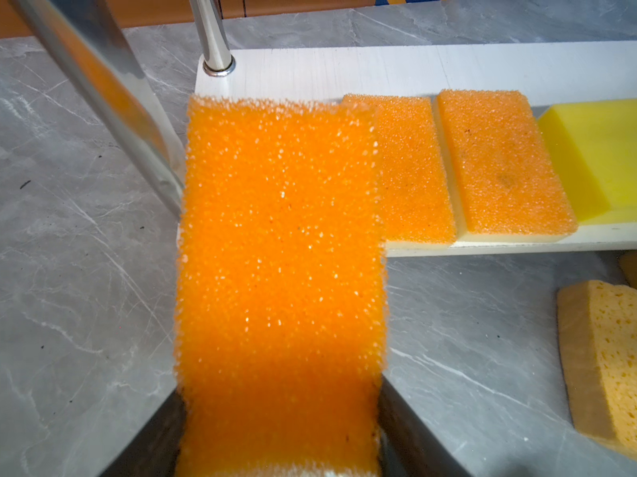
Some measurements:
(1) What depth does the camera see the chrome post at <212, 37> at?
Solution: Seen from the camera, the chrome post at <212, 37> lies at a depth of 0.212 m.
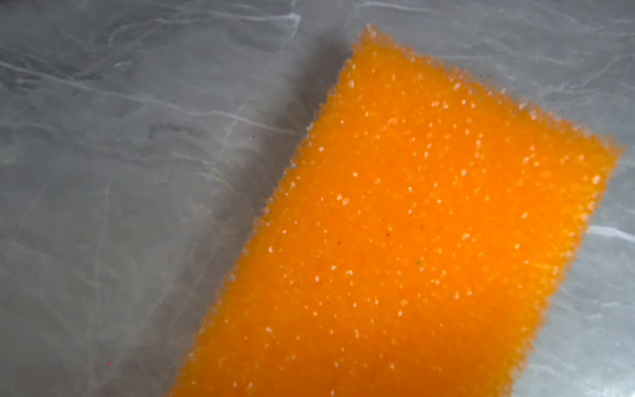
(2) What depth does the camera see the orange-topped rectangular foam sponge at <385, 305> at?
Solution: Seen from the camera, the orange-topped rectangular foam sponge at <385, 305> lies at a depth of 0.093 m.
